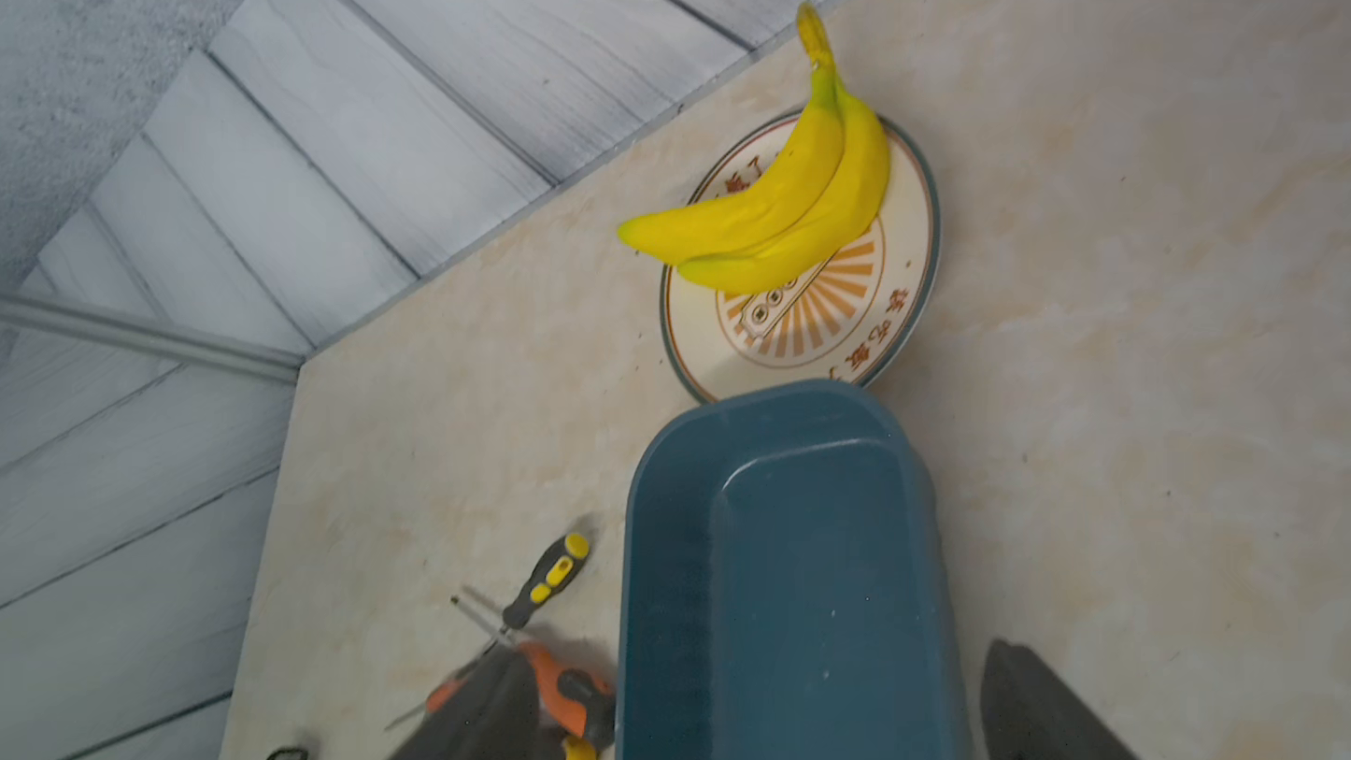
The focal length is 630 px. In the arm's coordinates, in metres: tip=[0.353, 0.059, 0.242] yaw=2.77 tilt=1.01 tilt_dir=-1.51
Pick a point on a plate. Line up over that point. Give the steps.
Plate: at (833, 324)
Where the gripper would land: (1061, 619)
Gap right in the picture ≈ -0.100 m
Gap up in the picture ≈ 0.144 m
Picture right, in the arm's axes = (cos(yaw), sin(yaw)) = (cos(2.77), sin(2.77)) = (-0.932, 0.363)
Picture up, in the arm's axes = (-sin(yaw), cos(yaw)) = (-0.363, -0.932)
Move = gap right × picture right + gap up × picture up = -0.100 × (-0.932, 0.363) + 0.144 × (-0.363, -0.932) = (0.041, -0.171) m
Goal = tip + move = (0.353, 0.059) + (0.041, -0.171) = (0.394, -0.112) m
Distance to move = √(0.041² + (-0.171)²) = 0.176 m
Lined up to begin with (within 0.02 m)? 0.176 ≥ 0.02, so no
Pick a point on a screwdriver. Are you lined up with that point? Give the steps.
Screwdriver: at (578, 698)
Where the gripper would land: (1061, 619)
Gap right in the picture ≈ -0.272 m
Gap up in the picture ≈ -0.047 m
Picture right, in the arm's axes = (cos(yaw), sin(yaw)) = (cos(2.77), sin(2.77)) = (-0.932, 0.363)
Picture up, in the arm's axes = (-sin(yaw), cos(yaw)) = (-0.363, -0.932)
Move = gap right × picture right + gap up × picture up = -0.272 × (-0.932, 0.363) + (-0.047) × (-0.363, -0.932) = (0.271, -0.055) m
Goal = tip + move = (0.353, 0.059) + (0.271, -0.055) = (0.624, 0.004) m
Distance to move = √(0.271² + (-0.055)²) = 0.277 m
Lined up (within 0.02 m)? 0.277 ≥ 0.02, so no
